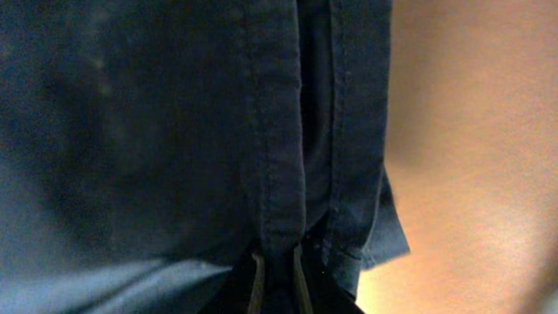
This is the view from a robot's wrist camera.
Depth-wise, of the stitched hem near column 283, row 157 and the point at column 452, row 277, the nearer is the stitched hem near column 283, row 157.
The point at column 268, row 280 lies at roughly 9.3 cm from the camera.
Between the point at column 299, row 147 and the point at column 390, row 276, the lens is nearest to the point at column 299, row 147.
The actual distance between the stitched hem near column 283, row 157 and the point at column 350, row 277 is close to 5.4 cm.
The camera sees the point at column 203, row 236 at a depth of 9.8 cm.
